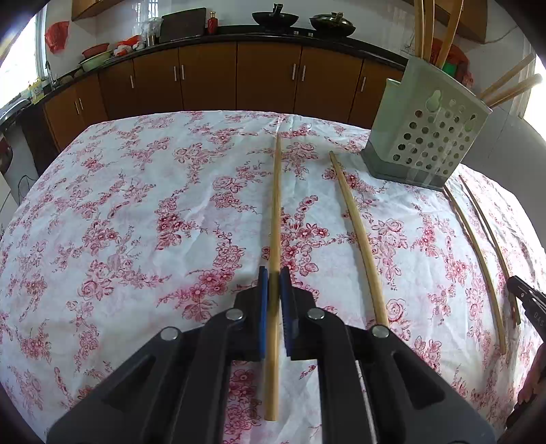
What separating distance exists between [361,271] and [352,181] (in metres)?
0.100

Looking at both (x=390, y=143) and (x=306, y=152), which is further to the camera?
(x=306, y=152)

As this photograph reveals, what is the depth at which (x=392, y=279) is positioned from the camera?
13.4 centimetres

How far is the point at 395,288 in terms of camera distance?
0.129m

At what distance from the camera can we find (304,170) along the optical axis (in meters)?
0.203

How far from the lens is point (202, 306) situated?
0.114 m

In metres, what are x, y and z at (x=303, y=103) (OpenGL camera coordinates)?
(0.201, 0.760, -1.178)

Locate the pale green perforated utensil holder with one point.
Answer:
(430, 137)

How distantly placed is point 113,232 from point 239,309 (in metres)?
0.134

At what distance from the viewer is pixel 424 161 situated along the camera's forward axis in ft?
0.616

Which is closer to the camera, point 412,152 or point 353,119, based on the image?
point 412,152

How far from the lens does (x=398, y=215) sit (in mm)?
177

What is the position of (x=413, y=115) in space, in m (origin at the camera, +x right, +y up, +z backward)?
(0.136, 0.103, -0.147)

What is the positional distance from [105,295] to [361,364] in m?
0.157

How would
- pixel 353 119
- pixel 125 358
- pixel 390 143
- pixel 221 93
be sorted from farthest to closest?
pixel 353 119
pixel 221 93
pixel 390 143
pixel 125 358

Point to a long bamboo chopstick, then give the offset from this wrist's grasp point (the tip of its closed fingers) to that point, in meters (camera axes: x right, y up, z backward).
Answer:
(275, 212), offset (0.003, 0.043, -0.034)

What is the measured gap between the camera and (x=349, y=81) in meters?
1.013

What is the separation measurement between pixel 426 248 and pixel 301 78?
1.262 metres

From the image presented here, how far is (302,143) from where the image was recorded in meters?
0.239
